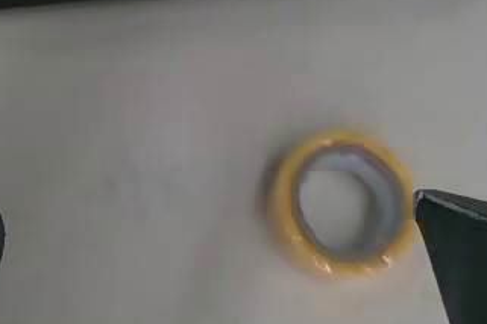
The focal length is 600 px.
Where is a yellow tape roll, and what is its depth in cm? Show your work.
Location: (349, 153)
Endpoints: (337, 132), (343, 272)
Size in the image = sqrt((343 - 337)^2 + (272 - 132)^2) = 140 px
Actual size: about 4.9 cm
Distance from the camera = focal length * actual size / size in the image = 600 * 4.9 / 140 = 21.0 cm
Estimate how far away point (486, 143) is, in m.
0.220
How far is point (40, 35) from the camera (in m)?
0.224
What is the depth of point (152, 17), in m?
0.227
